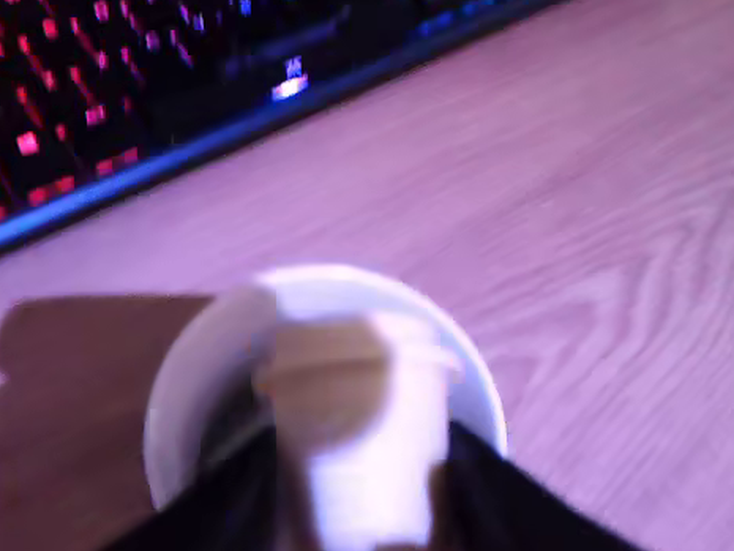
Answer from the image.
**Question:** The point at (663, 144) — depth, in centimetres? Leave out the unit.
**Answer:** 32.1

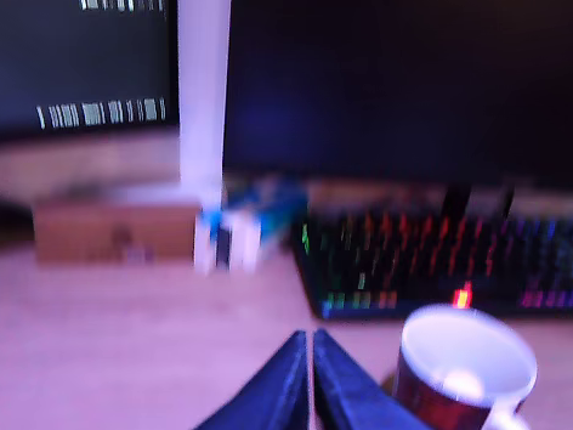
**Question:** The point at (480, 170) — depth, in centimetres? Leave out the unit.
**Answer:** 48.8

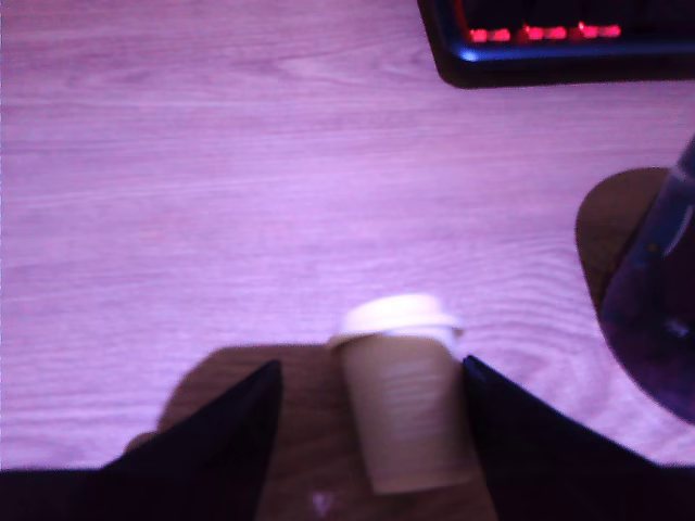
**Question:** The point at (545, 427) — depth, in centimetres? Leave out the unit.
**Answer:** 8.9

